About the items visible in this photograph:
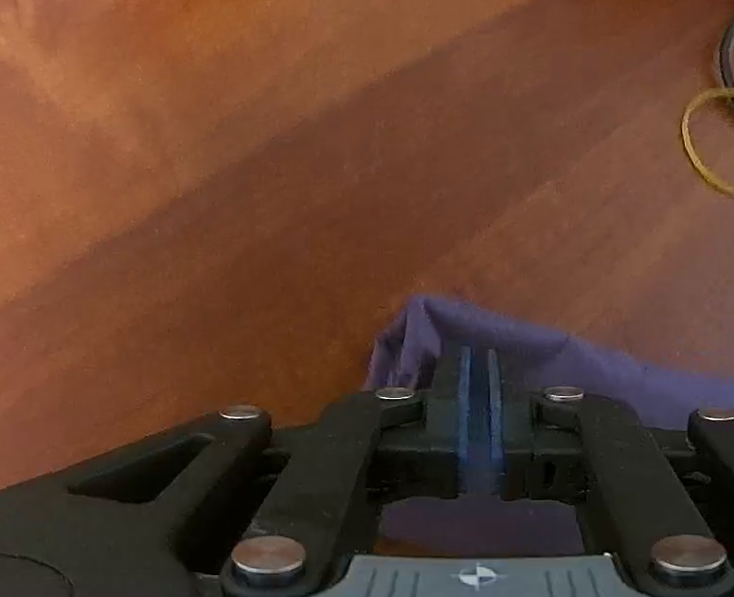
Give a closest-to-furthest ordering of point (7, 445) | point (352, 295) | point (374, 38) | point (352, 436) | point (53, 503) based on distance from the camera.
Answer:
point (53, 503) < point (352, 436) < point (7, 445) < point (352, 295) < point (374, 38)

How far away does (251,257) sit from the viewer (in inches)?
7.86

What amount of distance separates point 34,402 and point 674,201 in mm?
211

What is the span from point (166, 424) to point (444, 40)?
6.06 inches

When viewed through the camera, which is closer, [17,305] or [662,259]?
[17,305]

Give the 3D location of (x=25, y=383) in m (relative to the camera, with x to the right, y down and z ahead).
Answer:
(-0.092, 0.025, 0.177)

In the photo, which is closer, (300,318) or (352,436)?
(352,436)

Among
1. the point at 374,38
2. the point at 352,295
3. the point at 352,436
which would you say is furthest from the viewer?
the point at 374,38

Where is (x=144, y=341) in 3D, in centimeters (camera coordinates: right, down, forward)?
(-6.0, 1.3, 18.7)

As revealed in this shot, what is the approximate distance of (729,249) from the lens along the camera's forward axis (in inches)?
9.02

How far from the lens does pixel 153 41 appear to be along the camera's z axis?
215mm

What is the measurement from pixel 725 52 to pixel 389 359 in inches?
7.37

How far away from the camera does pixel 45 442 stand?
0.174m

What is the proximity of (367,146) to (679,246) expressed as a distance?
0.110m

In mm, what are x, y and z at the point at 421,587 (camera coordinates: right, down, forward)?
(4, 27, 62)

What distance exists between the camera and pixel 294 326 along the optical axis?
0.642ft

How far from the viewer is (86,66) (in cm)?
20.7

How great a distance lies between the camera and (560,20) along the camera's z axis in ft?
0.812

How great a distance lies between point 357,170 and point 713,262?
12.5 centimetres

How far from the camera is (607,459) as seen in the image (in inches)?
3.29

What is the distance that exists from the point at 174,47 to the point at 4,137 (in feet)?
0.204

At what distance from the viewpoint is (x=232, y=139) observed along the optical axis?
8.24 inches

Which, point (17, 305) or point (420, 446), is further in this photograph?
point (17, 305)
